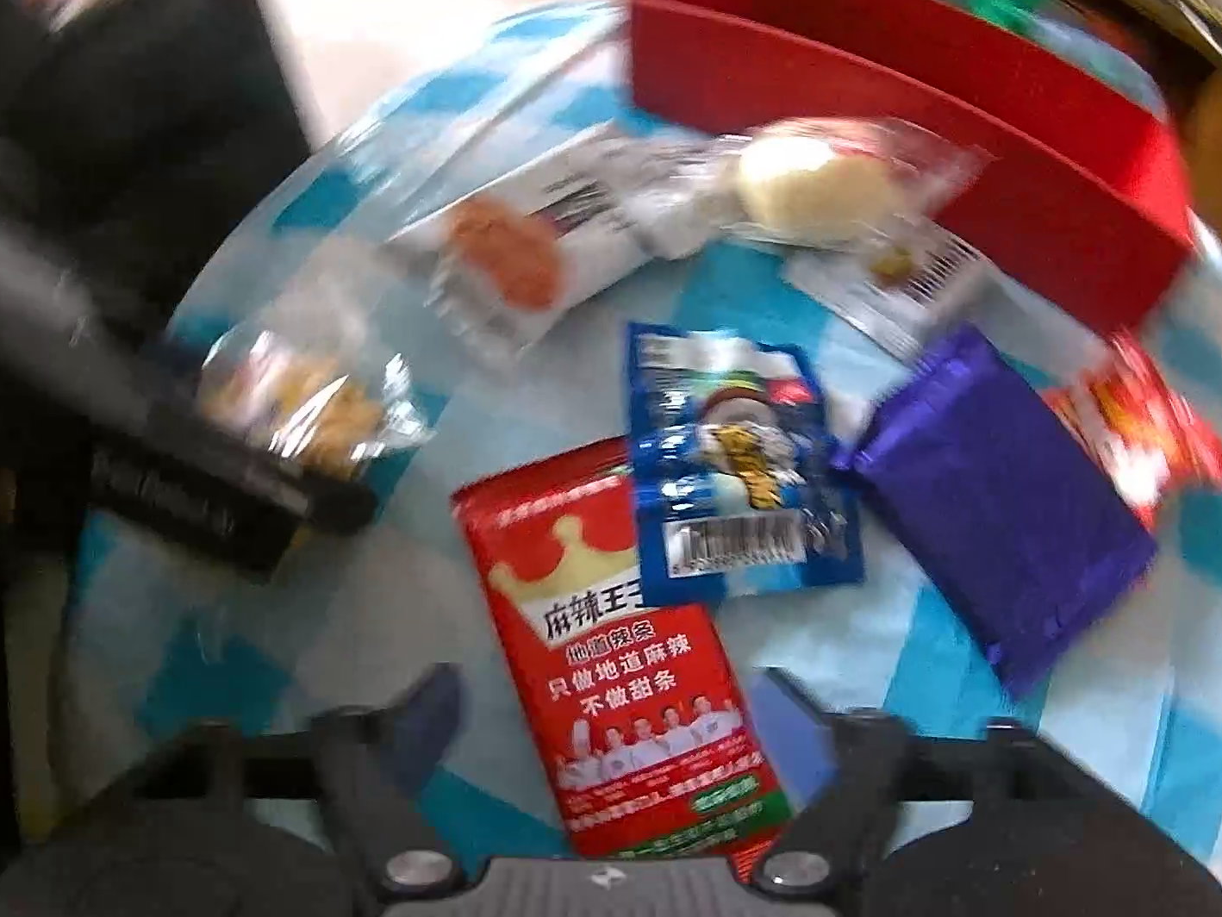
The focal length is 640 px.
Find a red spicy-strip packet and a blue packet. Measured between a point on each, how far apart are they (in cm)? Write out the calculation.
Red spicy-strip packet: at (633, 661), depth ~ 17.5 cm
Blue packet: at (738, 455), depth ~ 18.9 cm
Offset in the image plane ~ 6.7 cm
Depth offset = 18.9 - 17.5 = 1.4 cm
Straight-line distance = sqrt(offset in the image plane**2 + depth offset**2) = sqrt(6.7**2 + 1.4**2) = 6.8 cm
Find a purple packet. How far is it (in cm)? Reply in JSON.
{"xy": [1006, 480], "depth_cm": 17.9}
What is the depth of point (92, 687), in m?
0.190
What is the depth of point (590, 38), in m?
0.344
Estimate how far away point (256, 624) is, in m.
0.197
